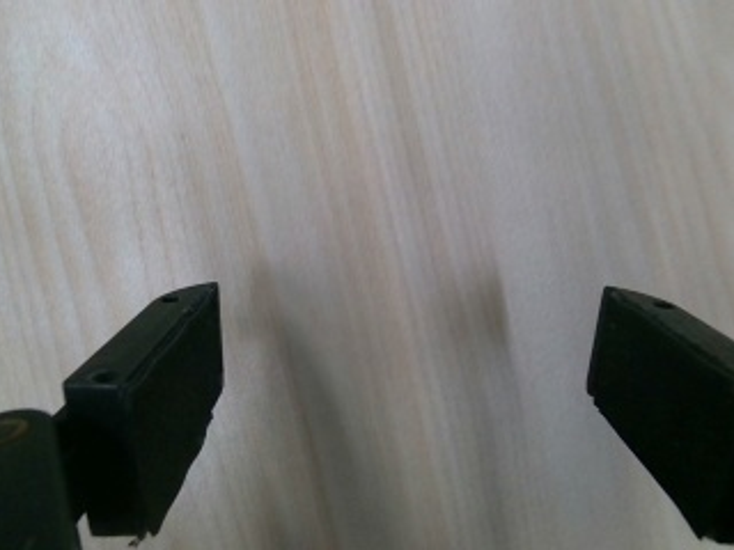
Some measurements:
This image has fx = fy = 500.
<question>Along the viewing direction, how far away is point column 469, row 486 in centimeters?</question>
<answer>The camera is 13.2 centimetres from point column 469, row 486.</answer>
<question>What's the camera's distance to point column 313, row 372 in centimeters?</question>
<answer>12.6 centimetres or so.</answer>
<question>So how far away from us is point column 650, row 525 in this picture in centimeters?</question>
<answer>That's 13.7 centimetres.</answer>
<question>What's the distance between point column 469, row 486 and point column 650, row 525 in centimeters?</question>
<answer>The distance is about 5.3 centimetres.</answer>
